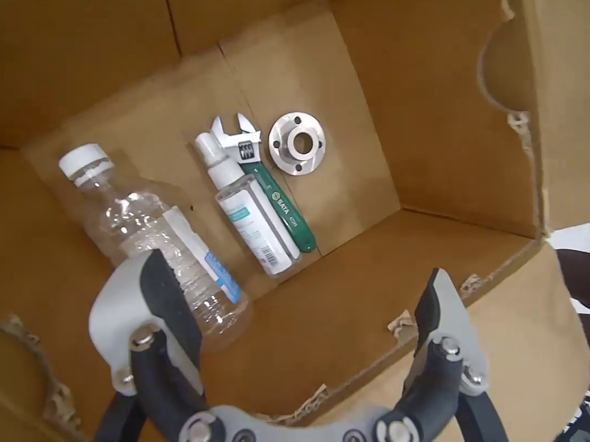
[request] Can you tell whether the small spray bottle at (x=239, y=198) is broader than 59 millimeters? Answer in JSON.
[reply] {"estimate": false}
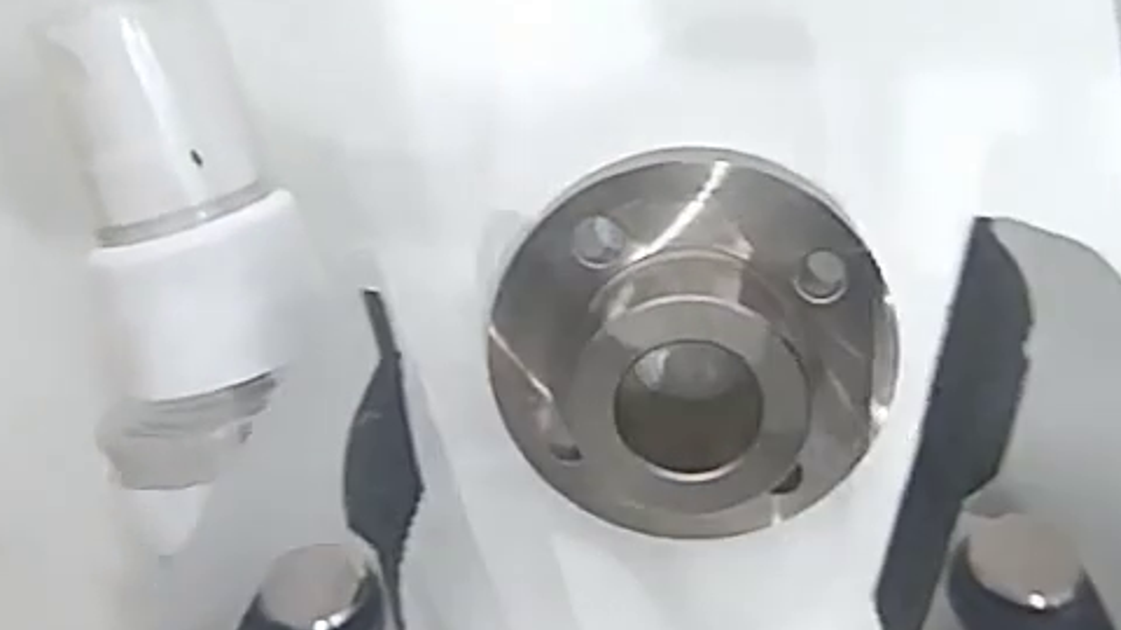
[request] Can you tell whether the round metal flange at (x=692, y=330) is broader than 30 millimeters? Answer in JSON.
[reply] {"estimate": true}
